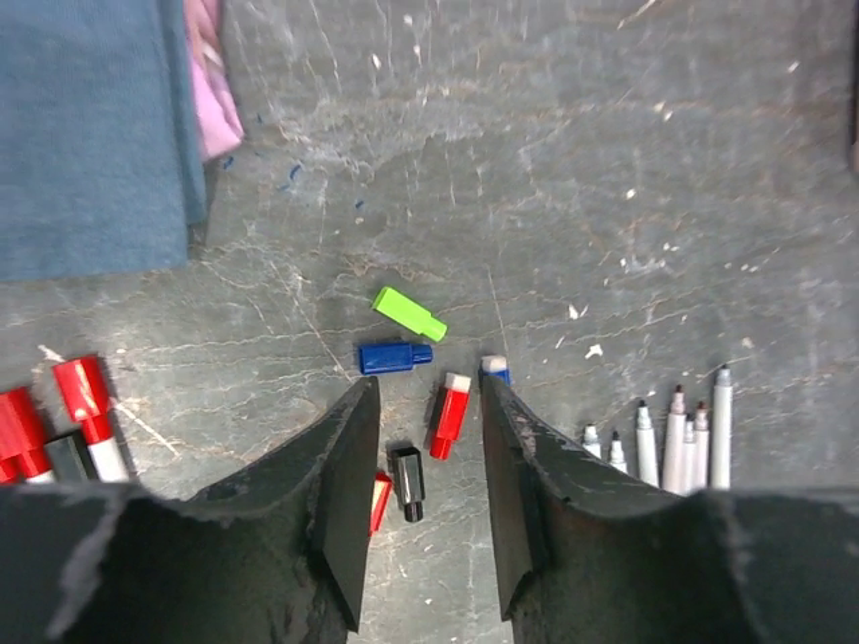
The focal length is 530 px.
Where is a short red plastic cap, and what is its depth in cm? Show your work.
Location: (82, 385)
Edge pixels: (73, 359), (92, 416)
Apparent span = sqrt((92 - 73)^2 + (416 - 359)^2) = 60 px
Real span: about 2.3 cm
Depth = focal length * real span / apparent span = 530 * 2.3 / 60 = 20.3 cm
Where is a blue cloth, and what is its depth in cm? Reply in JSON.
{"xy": [102, 188], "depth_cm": 18.6}
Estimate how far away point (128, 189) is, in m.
0.188
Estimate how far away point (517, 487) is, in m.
0.086
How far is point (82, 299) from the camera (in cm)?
20.9
